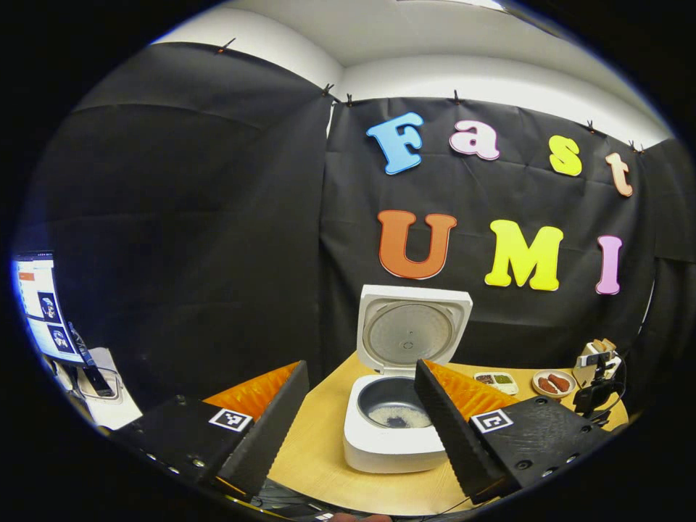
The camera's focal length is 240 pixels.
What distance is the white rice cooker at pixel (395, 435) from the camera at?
Roughly 0.261m.
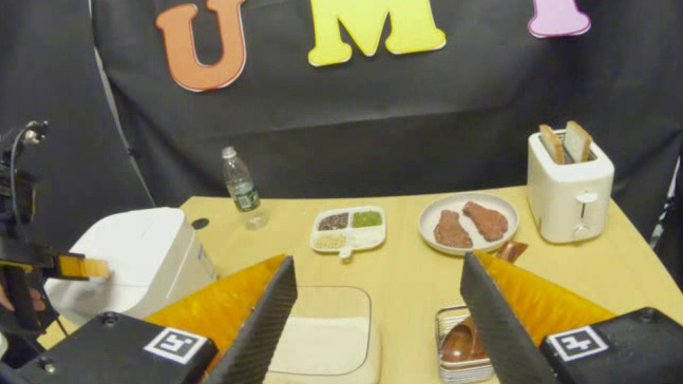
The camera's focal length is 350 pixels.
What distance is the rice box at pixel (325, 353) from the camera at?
Roughly 0.433m.
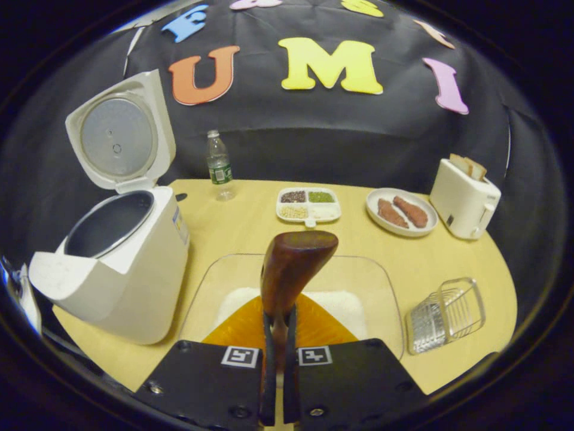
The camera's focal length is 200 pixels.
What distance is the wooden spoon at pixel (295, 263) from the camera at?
Roughly 0.083m.
